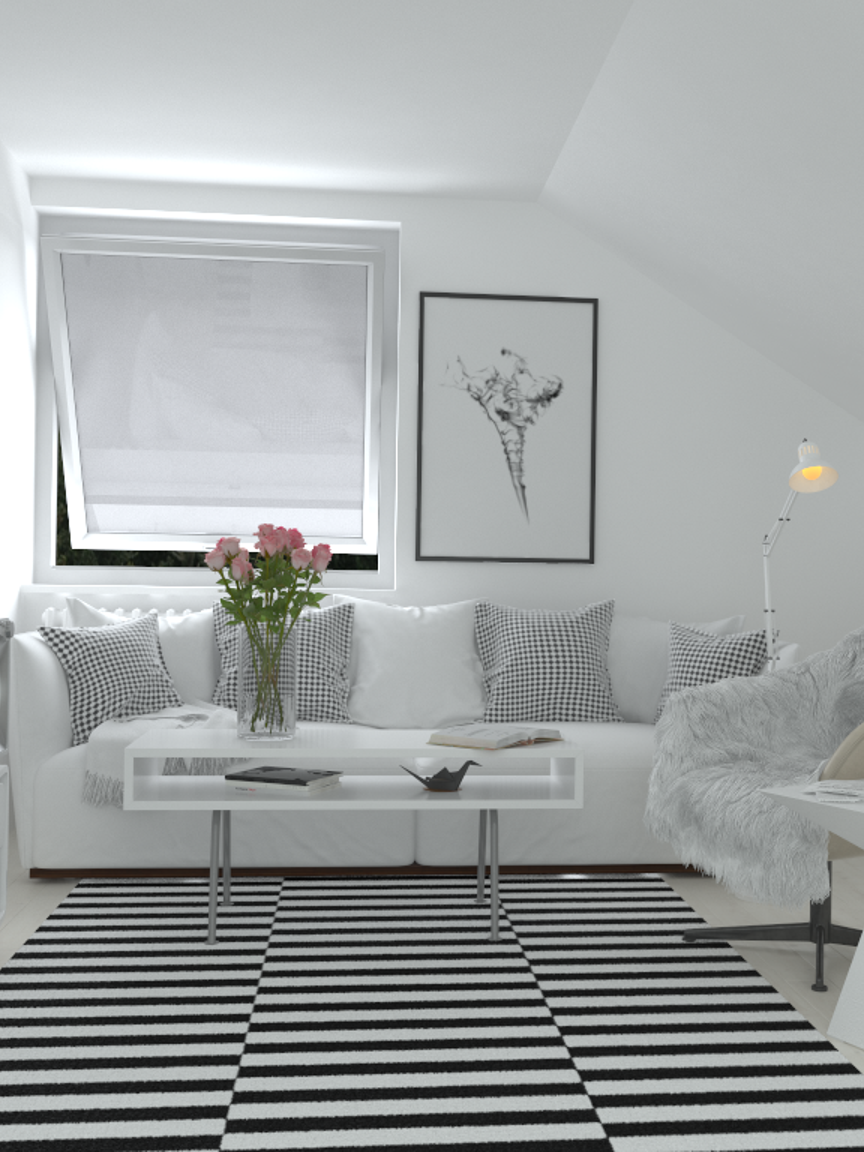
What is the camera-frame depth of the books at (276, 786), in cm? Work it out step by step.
Opposite edges: (233, 786), (339, 782)
Real size across the line of sight ≈ 29.5 cm
Size in the image = √((339 - 233)² + (786 - 782)²) = 106 px
Focal length ≈ 1330 px
Distance from the camera = focal length · real size / size in the image = 1330 · 29.5 / 106 = 370.1 cm
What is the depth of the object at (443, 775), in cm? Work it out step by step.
Opposite edges: (401, 769), (476, 763)
Real size across the line of sight ≈ 21.2 cm
Size in the image = √((476 - 401)² + (769 - 763)²) = 75 px
Distance from the camera = focal length · real size / size in the image = 1330 · 21.2 / 75 = 375.9 cm
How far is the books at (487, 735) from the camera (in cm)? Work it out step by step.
Opposite edges: (430, 736), (561, 736)
Real size across the line of sight ≈ 36.6 cm
Size in the image = 561 - 430 = 131 px
Distance from the camera = focal length · real size / size in the image = 1330 · 36.6 / 131 = 371.6 cm
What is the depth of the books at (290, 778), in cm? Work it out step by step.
Opposite edges: (227, 773), (338, 780)
Real size across the line of sight ≈ 31.2 cm
Size in the image = √((338 - 227)² + (780 - 773)²) = 111 px
Distance from the camera = focal length · real size / size in the image = 1330 · 31.2 / 111 = 373.8 cm
